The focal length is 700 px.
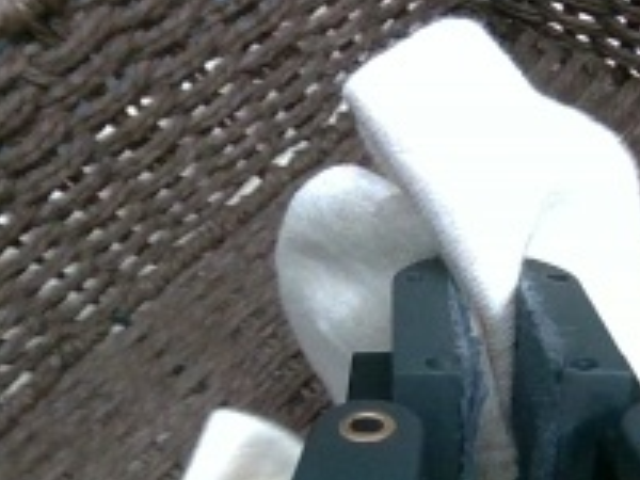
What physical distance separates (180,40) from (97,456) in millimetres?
138

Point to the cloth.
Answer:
(494, 161)

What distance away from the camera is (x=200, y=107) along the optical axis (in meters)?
0.233

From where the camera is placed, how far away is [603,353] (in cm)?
7.8

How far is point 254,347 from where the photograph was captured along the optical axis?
9.63 inches

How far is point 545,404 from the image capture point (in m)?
0.080

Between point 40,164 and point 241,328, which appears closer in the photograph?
point 40,164

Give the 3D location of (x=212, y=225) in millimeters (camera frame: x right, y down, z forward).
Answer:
(-39, -5, 269)

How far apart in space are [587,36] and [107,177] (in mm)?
175

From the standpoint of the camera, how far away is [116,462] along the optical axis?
238mm

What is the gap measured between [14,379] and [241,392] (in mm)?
79

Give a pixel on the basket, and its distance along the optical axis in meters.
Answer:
(14,257), 0.219 meters

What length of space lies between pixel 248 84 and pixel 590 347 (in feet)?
0.593

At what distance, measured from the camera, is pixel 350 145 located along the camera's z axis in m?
0.274

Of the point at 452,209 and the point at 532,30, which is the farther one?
the point at 532,30

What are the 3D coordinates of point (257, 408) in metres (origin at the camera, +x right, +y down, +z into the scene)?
(-0.020, 0.056, 0.234)

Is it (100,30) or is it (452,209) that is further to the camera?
(100,30)

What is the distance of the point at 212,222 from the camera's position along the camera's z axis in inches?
10.60

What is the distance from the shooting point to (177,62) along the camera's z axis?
0.216m
